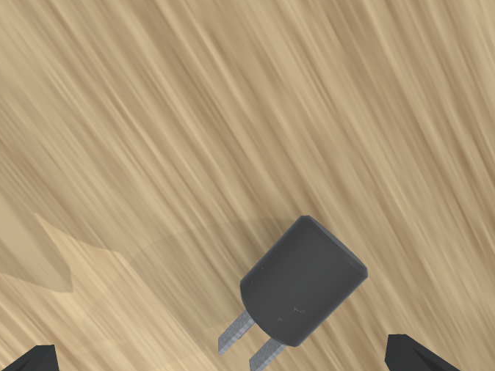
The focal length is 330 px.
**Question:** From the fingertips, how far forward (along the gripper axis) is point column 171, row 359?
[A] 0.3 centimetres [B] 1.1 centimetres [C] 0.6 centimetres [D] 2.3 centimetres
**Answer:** [D]

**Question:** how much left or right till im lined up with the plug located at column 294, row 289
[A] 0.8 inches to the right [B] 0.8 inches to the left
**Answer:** [A]

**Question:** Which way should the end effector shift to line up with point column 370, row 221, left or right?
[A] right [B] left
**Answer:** [A]

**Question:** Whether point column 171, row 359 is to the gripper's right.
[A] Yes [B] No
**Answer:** [B]

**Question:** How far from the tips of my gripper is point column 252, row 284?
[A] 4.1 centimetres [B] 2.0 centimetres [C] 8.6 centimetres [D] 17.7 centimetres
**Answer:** [B]

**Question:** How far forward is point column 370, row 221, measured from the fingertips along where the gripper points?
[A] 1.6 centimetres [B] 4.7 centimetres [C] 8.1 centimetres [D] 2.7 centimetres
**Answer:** [D]

